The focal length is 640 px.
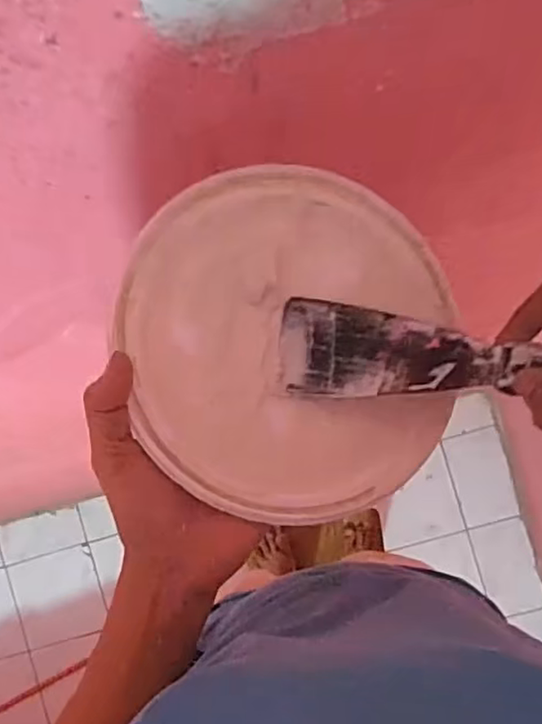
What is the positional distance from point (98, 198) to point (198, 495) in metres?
0.213

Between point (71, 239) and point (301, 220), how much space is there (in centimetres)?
18.2

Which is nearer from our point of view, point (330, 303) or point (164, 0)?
point (164, 0)

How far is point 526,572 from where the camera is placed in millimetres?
2071

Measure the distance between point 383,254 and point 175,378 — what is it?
0.130 metres

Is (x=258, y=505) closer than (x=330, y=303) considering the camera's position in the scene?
Yes

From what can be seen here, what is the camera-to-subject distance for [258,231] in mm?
346

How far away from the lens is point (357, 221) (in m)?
0.363

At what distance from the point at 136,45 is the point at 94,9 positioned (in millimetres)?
27

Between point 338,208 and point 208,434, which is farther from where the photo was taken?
point 338,208

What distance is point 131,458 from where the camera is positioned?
300mm

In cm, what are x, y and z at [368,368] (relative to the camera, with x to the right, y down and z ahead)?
(4.7, 0.8, 32.4)

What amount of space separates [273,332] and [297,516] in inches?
3.72

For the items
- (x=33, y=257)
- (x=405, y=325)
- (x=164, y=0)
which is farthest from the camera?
(x=33, y=257)

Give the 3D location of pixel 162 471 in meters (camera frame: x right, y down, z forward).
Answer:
(-0.053, 0.056, 0.302)

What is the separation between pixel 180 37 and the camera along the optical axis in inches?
12.54

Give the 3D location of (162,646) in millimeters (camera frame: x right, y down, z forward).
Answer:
(-57, 150, 305)

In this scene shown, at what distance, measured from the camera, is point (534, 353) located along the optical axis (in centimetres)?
31.0

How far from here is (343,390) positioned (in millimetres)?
324

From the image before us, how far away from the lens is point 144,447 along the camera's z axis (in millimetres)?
301

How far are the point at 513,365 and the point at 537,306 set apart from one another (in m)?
0.027

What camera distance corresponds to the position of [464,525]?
85.11 inches

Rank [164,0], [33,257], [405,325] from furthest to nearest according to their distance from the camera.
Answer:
[33,257] → [405,325] → [164,0]
